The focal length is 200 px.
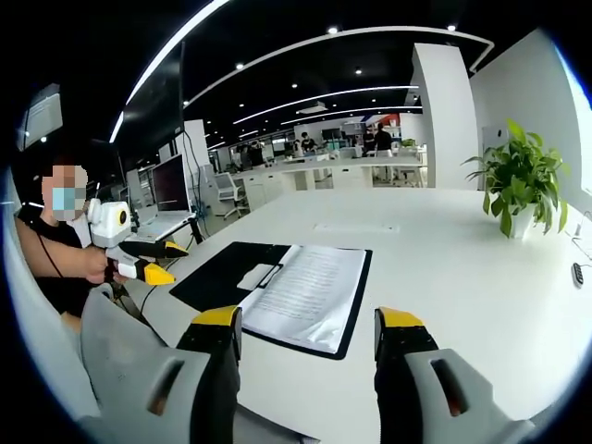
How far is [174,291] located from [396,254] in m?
0.608

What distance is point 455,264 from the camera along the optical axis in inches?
14.10

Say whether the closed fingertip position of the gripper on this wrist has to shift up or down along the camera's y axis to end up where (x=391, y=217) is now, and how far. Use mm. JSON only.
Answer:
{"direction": "up", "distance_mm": 92}

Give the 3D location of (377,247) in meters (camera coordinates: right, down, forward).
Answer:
(0.199, 0.058, 0.503)

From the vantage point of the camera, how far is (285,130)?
17.340 ft

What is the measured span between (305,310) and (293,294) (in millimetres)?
51

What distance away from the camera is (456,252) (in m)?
0.397

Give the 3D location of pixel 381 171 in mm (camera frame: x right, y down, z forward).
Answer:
(1798, -1274, 4198)

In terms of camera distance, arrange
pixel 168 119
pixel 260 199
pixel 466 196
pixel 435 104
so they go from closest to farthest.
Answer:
pixel 168 119, pixel 466 196, pixel 435 104, pixel 260 199

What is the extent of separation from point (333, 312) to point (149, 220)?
0.946m

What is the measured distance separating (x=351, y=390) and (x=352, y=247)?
387 mm

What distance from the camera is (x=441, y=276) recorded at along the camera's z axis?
339 mm

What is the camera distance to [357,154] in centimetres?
422.4

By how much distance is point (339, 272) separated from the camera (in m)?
0.424

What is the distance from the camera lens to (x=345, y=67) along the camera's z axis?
121.87 inches

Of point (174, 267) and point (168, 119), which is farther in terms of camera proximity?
point (174, 267)

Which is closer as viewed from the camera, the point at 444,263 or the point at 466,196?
the point at 444,263

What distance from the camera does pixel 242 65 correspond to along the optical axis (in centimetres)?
222.8

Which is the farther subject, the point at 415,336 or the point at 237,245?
the point at 237,245

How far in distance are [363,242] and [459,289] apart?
305mm

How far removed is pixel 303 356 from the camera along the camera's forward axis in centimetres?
24.8

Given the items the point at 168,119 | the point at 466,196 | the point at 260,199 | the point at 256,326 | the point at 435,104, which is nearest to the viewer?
the point at 256,326

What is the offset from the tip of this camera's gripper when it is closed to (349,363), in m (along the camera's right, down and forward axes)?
(0.060, 0.134, 0.098)

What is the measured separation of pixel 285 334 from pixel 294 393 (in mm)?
104

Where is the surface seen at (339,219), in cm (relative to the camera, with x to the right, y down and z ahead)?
(13.4, -2.4, 73.2)

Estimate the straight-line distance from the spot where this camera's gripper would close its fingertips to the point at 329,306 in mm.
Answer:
219

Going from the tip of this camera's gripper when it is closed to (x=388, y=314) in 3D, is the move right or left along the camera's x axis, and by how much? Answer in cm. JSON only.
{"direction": "right", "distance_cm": 3.9}
